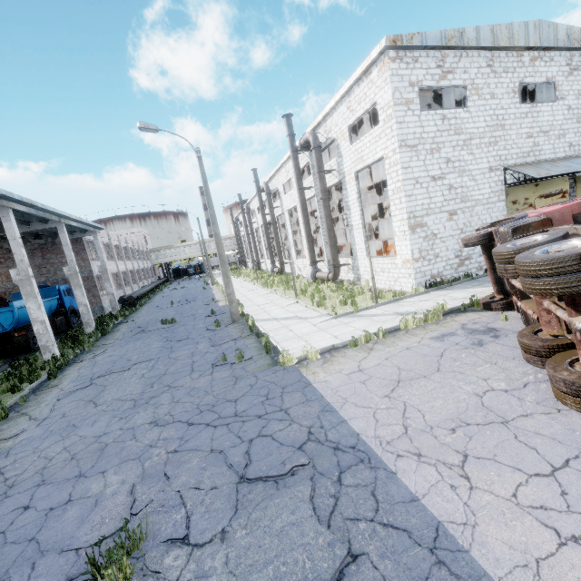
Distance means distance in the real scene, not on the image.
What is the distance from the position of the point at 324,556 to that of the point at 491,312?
9.55 meters

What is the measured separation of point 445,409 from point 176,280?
7155 centimetres

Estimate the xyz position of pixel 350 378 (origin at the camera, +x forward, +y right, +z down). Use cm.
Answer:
(732, 152, 221)

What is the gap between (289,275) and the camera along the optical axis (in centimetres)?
3094

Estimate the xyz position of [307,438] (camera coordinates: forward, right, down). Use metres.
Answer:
(5.42, 0.31, 2.75)

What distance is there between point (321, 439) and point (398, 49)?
1597 centimetres

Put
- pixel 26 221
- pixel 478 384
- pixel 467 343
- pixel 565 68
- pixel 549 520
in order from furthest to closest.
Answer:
pixel 26 221 → pixel 565 68 → pixel 467 343 → pixel 478 384 → pixel 549 520

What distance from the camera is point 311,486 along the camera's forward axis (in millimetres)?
4285

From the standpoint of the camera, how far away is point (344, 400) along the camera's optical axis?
6.39 meters

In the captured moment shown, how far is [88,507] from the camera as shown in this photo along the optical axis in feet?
15.6

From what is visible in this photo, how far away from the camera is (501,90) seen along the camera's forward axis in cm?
1490

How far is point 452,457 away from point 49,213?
2272 cm

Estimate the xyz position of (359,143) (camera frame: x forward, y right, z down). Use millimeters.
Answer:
(16125, 3804, -8138)

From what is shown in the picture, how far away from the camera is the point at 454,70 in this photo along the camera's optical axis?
13.9 meters

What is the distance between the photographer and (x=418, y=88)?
13422mm

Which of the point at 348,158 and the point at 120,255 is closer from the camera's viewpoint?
the point at 348,158

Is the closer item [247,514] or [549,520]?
[549,520]

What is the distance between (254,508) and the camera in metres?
4.14

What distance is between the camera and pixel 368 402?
615cm

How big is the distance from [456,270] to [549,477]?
13.0m

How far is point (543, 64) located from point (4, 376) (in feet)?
101

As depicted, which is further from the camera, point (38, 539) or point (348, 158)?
point (348, 158)

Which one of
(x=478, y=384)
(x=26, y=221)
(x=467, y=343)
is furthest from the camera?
(x=26, y=221)
